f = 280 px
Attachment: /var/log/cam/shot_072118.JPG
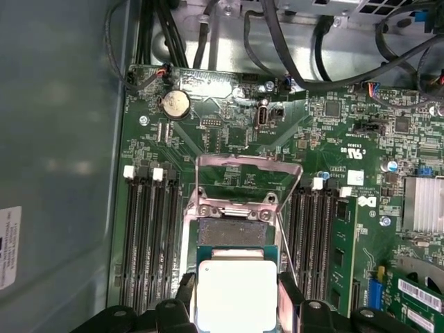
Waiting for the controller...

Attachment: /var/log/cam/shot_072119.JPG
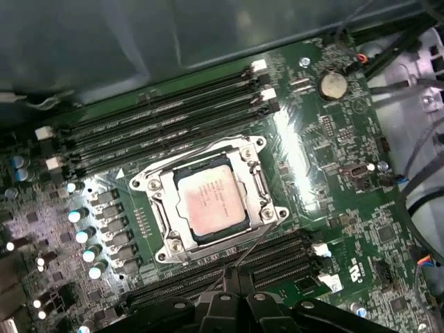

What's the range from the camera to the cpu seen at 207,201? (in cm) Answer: 19.5
